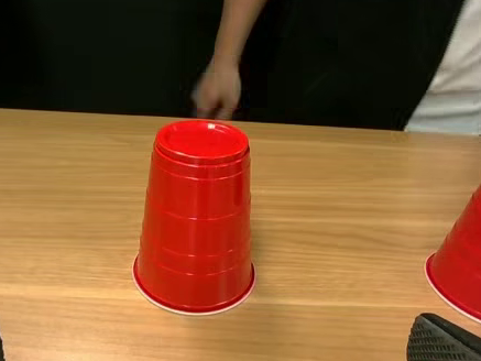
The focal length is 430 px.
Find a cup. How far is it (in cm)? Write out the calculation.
Position in the image: (193, 267)
Opposite edges: (193, 120), (193, 314)
Size in the image = 314 − 120 = 194 px
True size ≈ 13.4 cm
Depth = focal length × true size ÷ size in the image = 430 × 13.4 ÷ 194 = 29.7 cm
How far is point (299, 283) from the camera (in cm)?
33.2
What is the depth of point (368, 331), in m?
0.294
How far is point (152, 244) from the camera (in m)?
0.293
